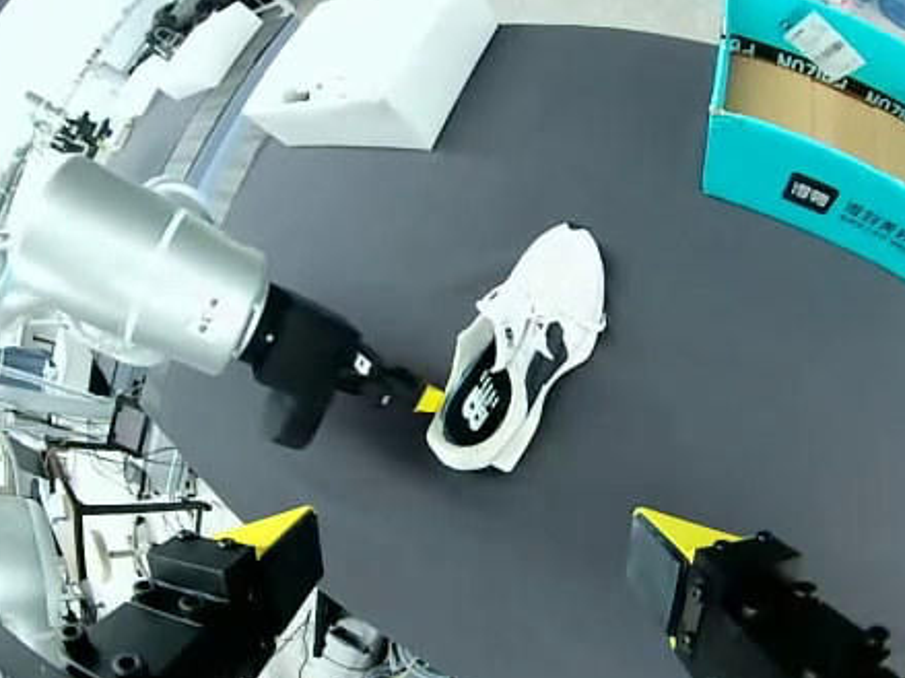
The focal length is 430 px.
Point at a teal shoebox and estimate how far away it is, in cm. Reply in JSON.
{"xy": [800, 114], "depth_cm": 39.6}
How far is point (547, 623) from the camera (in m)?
0.43
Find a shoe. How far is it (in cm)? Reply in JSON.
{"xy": [539, 324], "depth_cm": 42.1}
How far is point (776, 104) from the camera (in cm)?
41.0
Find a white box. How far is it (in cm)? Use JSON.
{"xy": [374, 69], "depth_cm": 51.6}
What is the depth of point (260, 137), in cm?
81.1
